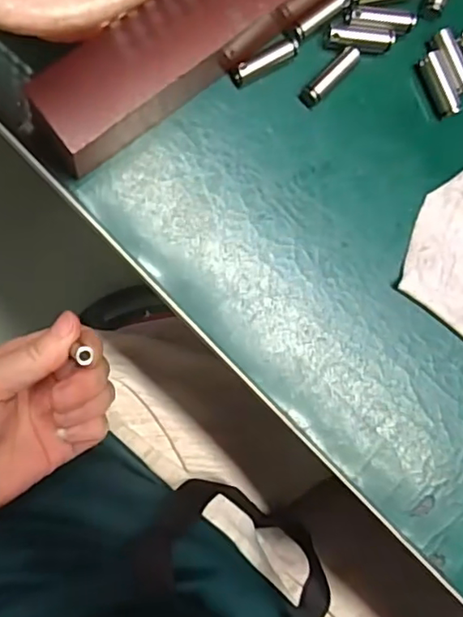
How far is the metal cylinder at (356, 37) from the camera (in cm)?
21.3
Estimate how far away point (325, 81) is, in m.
0.209
